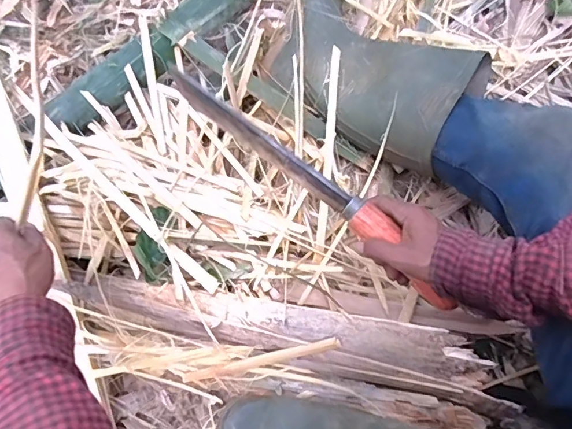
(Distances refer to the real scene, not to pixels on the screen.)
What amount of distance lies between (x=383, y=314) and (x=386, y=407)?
0.344 feet

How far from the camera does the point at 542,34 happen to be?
0.721 metres

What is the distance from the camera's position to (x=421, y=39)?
0.703 meters

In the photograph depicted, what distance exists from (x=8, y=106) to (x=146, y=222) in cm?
22.7

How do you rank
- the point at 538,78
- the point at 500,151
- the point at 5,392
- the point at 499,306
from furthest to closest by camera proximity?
1. the point at 538,78
2. the point at 500,151
3. the point at 499,306
4. the point at 5,392

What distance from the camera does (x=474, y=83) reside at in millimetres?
523

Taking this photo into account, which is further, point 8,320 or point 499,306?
point 499,306

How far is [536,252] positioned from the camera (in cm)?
35.5

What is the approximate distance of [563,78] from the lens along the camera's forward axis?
0.678m

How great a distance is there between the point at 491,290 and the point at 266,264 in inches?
10.15

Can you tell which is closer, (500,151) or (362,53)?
(500,151)

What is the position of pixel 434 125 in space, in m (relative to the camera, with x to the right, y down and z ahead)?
(0.171, -0.103, 0.514)

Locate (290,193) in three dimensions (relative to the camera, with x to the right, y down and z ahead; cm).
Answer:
(0.6, -2.7, 59.1)

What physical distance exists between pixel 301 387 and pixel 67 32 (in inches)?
30.08

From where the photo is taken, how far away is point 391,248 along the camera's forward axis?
0.421 m

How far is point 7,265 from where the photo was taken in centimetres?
36.9

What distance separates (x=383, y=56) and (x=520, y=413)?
45.3 centimetres

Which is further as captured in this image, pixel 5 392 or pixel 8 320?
pixel 8 320

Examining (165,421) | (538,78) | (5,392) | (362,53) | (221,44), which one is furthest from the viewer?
(221,44)

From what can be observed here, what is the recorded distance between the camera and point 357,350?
0.476 m

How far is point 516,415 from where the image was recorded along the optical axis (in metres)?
0.465

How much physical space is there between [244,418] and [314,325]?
11.9cm

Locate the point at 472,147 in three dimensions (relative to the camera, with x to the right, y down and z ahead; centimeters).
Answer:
(19.9, -7.2, 47.5)
